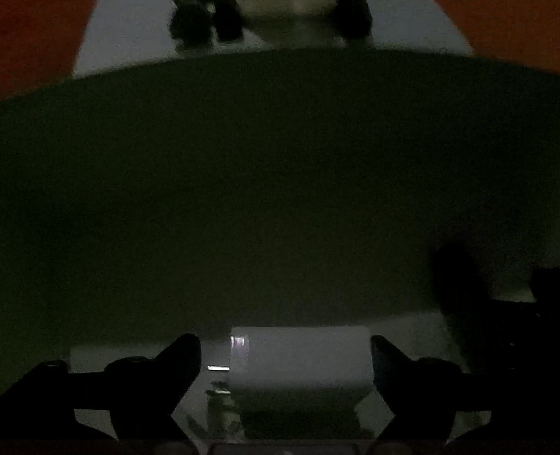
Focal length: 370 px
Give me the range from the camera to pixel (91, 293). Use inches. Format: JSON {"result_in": 8.6}
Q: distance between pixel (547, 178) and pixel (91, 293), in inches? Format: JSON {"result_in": 12.7}
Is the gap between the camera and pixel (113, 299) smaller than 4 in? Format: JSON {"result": false}
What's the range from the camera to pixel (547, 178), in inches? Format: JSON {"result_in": 8.2}
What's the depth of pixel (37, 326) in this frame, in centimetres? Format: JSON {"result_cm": 18.2}
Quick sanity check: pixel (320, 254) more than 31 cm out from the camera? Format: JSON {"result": false}
